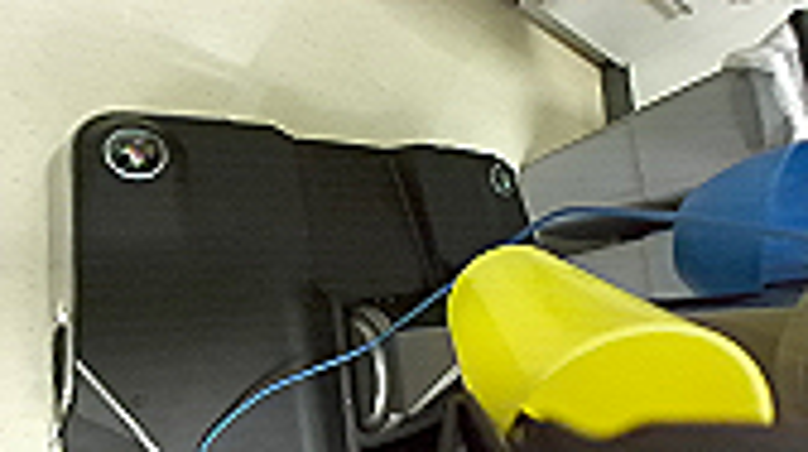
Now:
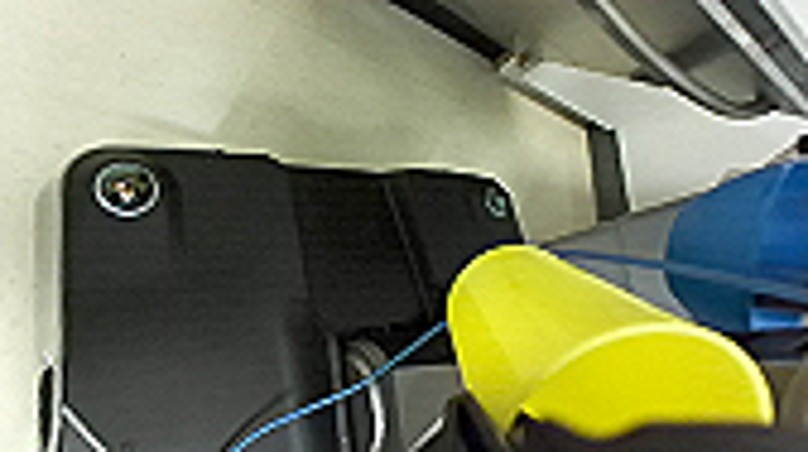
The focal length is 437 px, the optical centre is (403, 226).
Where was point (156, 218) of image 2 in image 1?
[164, 183]
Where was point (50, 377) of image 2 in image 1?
[63, 334]
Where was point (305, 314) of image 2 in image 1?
[310, 281]
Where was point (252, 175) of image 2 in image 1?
[259, 146]
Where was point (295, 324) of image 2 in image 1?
[301, 290]
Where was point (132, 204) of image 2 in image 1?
[141, 169]
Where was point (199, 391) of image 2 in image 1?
[207, 352]
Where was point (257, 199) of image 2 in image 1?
[264, 168]
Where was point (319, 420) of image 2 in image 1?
[324, 382]
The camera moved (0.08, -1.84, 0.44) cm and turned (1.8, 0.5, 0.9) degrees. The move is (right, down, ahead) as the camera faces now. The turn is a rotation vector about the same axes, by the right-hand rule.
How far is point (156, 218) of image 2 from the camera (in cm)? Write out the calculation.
In image 1: (164, 183)
Lens distortion: small
Corrected for the turn = (164, 183) rotated by (-1.8, -0.5, -0.9) degrees = (159, 200)
Shift in y = 200 - 218 = -18 px
Pixels from centre = 200 - 226 = -26 px
Depth = (focal length * move down - pixels from centre * move ahead) / shift = (437 * (-1.84) - (-26) * 0.44) / (-18) = (-804.08 - (-11.44)) / (-18) = -792.64 / (-18) = 44.0 cm
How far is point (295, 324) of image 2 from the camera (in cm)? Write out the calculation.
In image 1: (301, 290)
Lens distortion: small
Corrected for the turn = (301, 290) rotated by (-1.8, -0.5, -0.9) degrees = (298, 306)
Shift in y = 306 - 324 = -18 px
Pixels from centre = 306 - 226 = 80 px
Depth = (focal length * move down - pixels from centre * move ahead) / shift = (437 * (-1.84) - 80 * 0.44) / (-18) = (-804.08 - 35.2) / (-18) = -839.28 / (-18) = 46.6 cm
